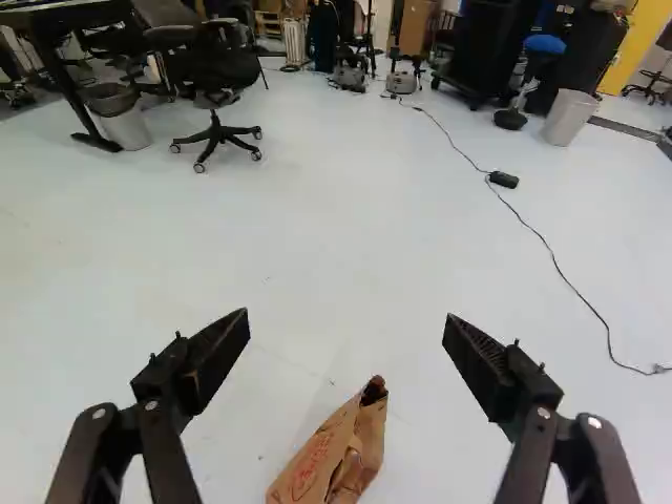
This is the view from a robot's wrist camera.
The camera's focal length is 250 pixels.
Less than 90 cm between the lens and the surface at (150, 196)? No.
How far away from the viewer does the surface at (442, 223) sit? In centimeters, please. 151.2 cm from the camera.
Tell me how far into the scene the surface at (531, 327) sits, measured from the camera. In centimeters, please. It's about 107.4 cm away.
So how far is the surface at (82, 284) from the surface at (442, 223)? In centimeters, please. My estimate is 187.8 cm.
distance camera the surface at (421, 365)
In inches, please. The camera is 37.5 in from the surface at (421, 365).
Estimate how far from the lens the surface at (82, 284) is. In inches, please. Roughly 44.3 in from the viewpoint.
